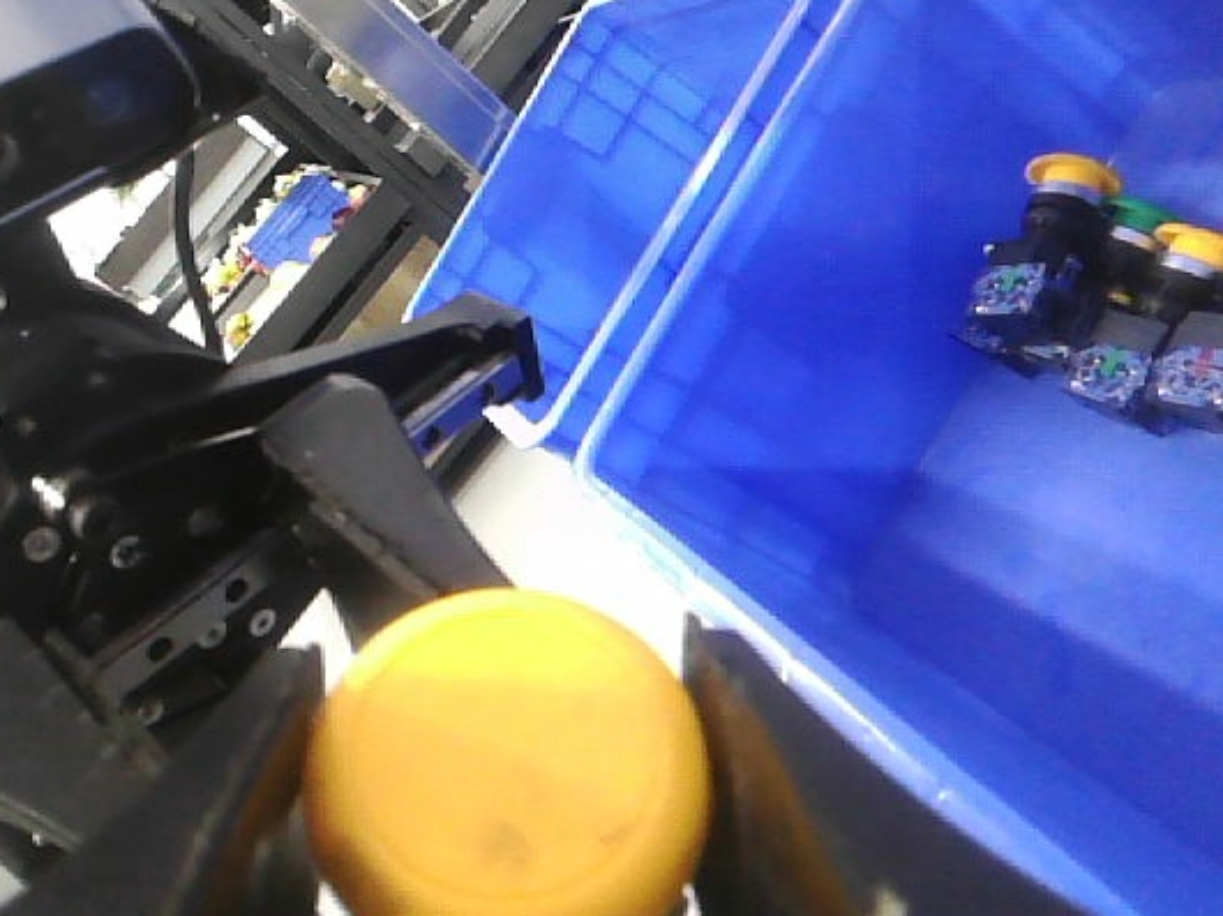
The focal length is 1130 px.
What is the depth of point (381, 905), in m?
0.09
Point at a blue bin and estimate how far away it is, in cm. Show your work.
Location: (974, 564)
Endpoints: (594, 430), (1138, 430)
Apparent span = 1138 - 594 = 544 px
Actual span ≈ 22.5 cm
Distance from the camera = focal length × actual span / apparent span = 1130 × 22.5 / 544 = 46.7 cm
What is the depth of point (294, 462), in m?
0.18
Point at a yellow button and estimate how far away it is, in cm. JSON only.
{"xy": [506, 774], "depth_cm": 10.0}
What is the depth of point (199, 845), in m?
0.08
